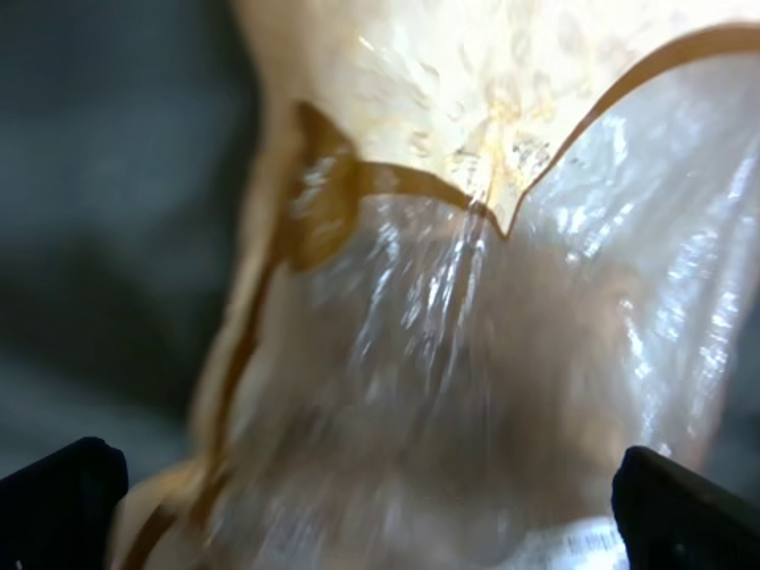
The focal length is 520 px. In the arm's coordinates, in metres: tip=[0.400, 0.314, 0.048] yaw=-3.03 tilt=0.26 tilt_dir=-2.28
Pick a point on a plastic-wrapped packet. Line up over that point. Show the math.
Plastic-wrapped packet: pixel (455, 323)
Going straight down, the gripper lands at: (341, 411)
Error right in the image: about 0.025 m
Error up in the image: about 0.019 m
Image right, in the arm's axes = (cos(yaw), sin(yaw)) = (cos(-3.03), sin(-3.03)) = (-0.994, -0.111)
Image up, in the arm's axes = (-sin(yaw), cos(yaw)) = (0.111, -0.994)
Move = error right * image right + error up * image up = 0.025 * (-0.994, -0.111) + 0.019 * (0.111, -0.994) = (-0.023, -0.022) m
Goal = tip + move = (0.400, 0.314) + (-0.023, -0.022) = (0.377, 0.292) m
Length of the move = sqrt((-0.023)^2 + (-0.022)^2) = 0.032 m
Lined up before moving (within 0.02 m)? 0.032 >= 0.02, so no
